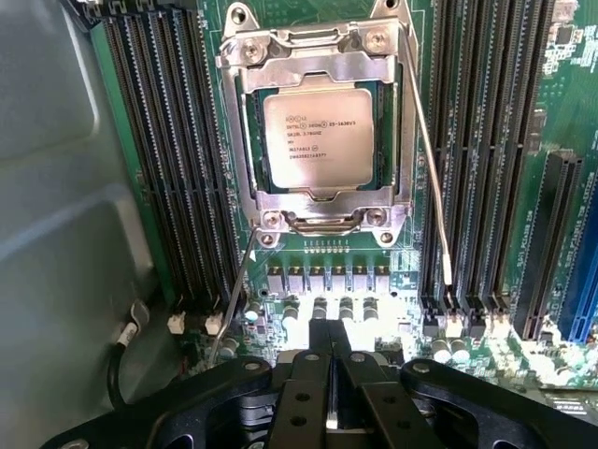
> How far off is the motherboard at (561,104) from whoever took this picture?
~13.8 cm
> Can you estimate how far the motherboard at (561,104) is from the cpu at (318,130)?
~9.3 cm
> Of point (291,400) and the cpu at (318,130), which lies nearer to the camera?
point (291,400)
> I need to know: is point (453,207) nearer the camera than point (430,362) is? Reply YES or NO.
NO
